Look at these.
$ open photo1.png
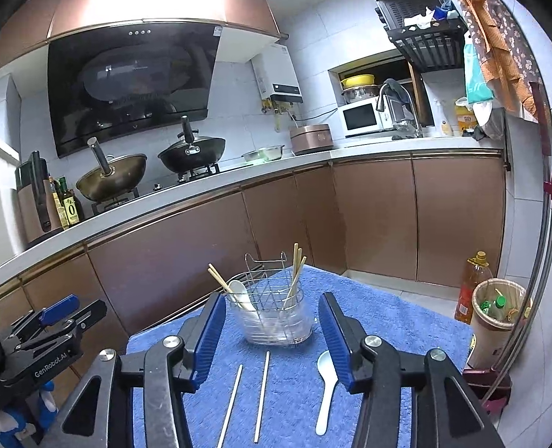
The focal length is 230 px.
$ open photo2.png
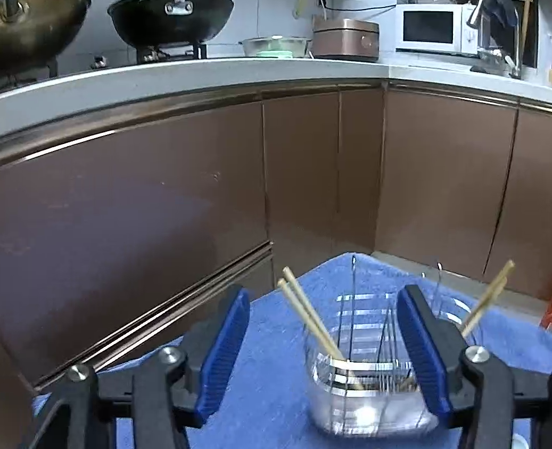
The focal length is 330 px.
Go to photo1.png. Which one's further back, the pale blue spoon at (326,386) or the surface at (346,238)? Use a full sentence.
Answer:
Between the pale blue spoon at (326,386) and the surface at (346,238), the one lying at greater depth is the surface at (346,238).
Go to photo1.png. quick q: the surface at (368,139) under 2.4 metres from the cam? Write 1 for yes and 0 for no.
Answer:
1
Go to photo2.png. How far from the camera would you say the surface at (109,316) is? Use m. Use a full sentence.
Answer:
The surface at (109,316) appears at a camera distance of 0.45 metres.
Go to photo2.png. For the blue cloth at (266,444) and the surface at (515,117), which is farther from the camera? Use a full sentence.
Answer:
Seen from the camera, of the blue cloth at (266,444) and the surface at (515,117) the further one is the surface at (515,117).
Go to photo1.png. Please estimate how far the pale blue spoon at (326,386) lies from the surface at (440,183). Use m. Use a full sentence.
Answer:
The pale blue spoon at (326,386) and the surface at (440,183) sit about 0.92 metres from each other.
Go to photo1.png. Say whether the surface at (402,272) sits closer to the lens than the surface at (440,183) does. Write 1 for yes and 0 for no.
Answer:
0
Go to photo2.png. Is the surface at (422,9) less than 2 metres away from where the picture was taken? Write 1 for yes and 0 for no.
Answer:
1
